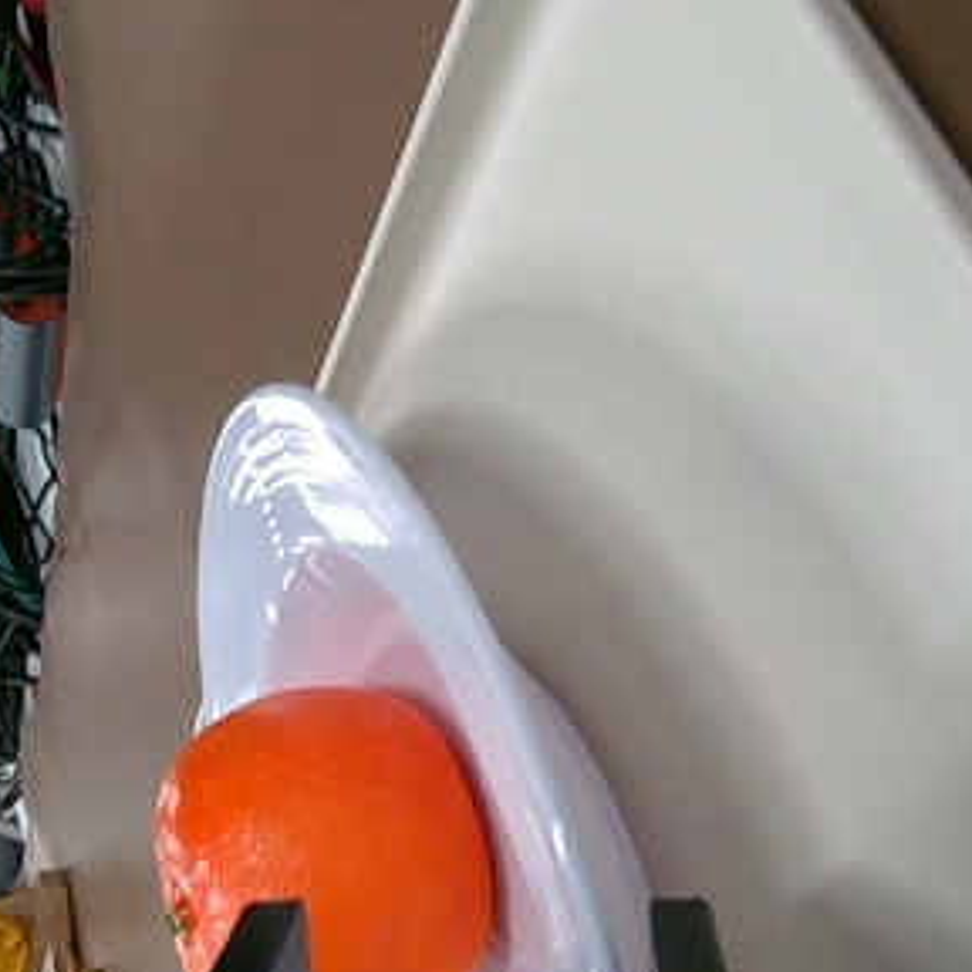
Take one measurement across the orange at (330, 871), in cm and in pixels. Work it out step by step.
Real size ≈ 5.6 cm
Edge pixels: (169, 915), (485, 831)
Size in the image = √((485 - 169)² + (915 - 831)²) = 327 px
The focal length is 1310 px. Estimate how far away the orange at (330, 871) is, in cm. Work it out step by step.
Distance from the camera = focal length × real size / size in the image = 1310 × 5.6 / 327 = 22.4 cm
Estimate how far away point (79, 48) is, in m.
0.480
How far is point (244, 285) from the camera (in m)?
0.364
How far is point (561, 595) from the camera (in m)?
0.231
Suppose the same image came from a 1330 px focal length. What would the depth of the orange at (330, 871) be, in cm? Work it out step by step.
Distance from the camera = focal length × real size / size in the image = 1330 × 5.6 / 327 = 22.8 cm
